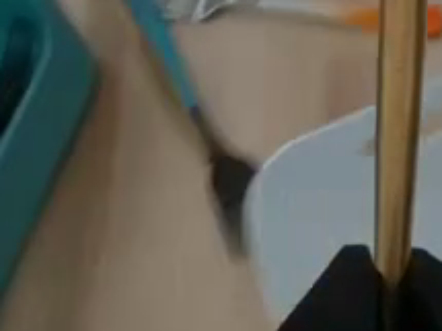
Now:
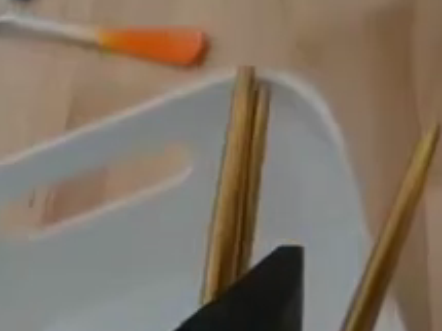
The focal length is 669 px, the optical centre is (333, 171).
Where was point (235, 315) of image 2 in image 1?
on the gripper
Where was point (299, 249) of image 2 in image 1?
on the gripper
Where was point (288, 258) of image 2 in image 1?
on the gripper
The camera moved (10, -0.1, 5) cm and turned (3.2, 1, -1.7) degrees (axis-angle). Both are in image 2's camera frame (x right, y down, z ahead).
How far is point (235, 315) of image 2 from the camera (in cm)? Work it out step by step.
In image 1: it moves with the camera, so can't triangulate
Depth ≈ 7.9 cm
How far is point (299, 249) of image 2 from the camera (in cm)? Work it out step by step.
In image 1: it moves with the camera, so can't triangulate
Depth ≈ 10.6 cm
